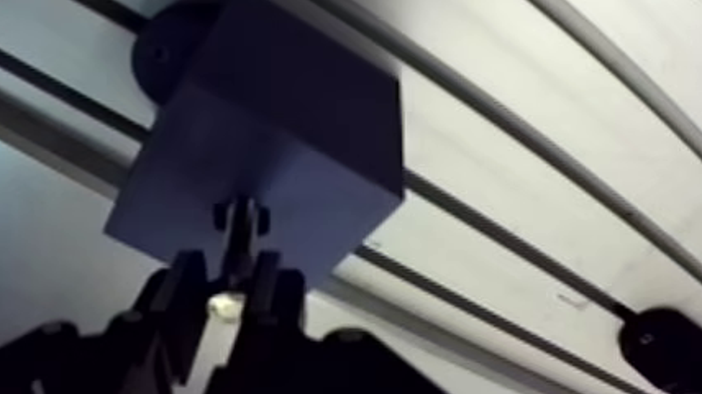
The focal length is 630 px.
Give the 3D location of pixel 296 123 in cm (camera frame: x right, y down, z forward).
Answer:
(-1.6, -2.2, 18.5)

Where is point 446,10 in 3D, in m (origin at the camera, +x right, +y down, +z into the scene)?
(0.035, -0.069, 0.223)

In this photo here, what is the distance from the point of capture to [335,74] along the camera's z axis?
21.7 cm

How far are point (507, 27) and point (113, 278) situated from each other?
232 millimetres

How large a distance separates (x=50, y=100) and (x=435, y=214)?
184 mm

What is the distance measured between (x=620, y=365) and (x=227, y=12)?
0.321 meters

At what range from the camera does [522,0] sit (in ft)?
0.715

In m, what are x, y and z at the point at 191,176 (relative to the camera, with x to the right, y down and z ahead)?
(-0.049, -0.006, 0.189)

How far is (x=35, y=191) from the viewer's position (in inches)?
10.89

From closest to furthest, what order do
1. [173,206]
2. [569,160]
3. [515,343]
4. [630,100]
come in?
1. [173,206]
2. [630,100]
3. [569,160]
4. [515,343]

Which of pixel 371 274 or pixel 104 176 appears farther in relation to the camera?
pixel 371 274

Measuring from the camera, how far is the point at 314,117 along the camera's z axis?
19.3 cm

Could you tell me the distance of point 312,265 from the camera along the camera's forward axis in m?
0.212

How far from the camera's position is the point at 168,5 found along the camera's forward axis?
22.5 centimetres

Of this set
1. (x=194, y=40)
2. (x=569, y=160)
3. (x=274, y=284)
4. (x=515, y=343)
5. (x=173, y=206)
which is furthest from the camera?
(x=515, y=343)

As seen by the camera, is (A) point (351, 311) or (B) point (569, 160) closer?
(B) point (569, 160)

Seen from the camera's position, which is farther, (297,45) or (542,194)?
(542,194)

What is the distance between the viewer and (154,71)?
230mm

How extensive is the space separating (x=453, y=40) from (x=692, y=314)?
0.770 feet

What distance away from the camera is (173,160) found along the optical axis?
0.607 ft

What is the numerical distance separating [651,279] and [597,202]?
0.238 feet

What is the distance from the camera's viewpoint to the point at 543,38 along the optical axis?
22.8 cm

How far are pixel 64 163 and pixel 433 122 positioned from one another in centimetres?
16.7
